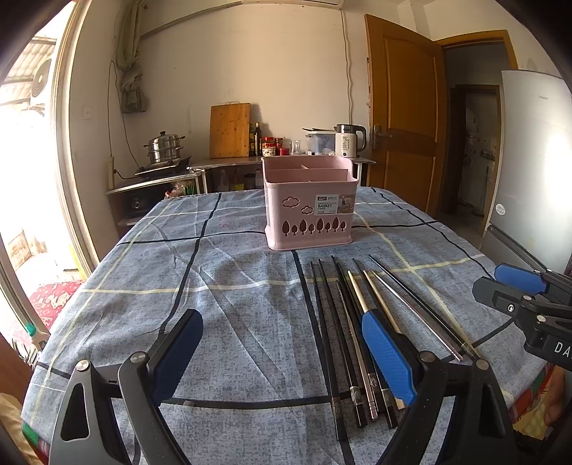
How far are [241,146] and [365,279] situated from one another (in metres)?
1.539

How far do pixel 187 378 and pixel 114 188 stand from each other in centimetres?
155.8

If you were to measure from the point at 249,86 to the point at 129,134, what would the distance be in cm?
103.6

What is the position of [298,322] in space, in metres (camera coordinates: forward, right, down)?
(0.224, 0.016, 0.076)

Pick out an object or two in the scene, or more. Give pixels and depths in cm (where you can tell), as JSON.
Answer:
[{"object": "steamer pot", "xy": [164, 147], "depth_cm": 121.3}, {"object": "wooden door", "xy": [402, 133], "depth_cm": 129.4}, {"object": "tablecloth", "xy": [214, 286], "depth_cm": 27.3}, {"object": "pink utensil basket", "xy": [309, 204], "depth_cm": 33.1}, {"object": "fridge", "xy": [533, 160]}]

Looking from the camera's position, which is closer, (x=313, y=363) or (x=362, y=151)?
(x=313, y=363)

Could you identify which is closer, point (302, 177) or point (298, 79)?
point (302, 177)

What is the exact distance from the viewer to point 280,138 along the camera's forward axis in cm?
158.7

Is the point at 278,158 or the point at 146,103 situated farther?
the point at 146,103

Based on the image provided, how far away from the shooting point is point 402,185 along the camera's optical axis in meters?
1.512

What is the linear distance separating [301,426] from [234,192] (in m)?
0.637

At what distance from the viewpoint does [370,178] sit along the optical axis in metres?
1.463

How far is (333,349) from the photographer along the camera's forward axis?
19.3cm

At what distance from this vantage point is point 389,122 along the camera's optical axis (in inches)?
49.19

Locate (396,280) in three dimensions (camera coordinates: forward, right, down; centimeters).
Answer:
(27.1, 15.5, 4.1)

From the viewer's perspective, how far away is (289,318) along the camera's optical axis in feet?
0.752

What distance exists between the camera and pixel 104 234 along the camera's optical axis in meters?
1.139

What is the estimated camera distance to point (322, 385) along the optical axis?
0.160 metres
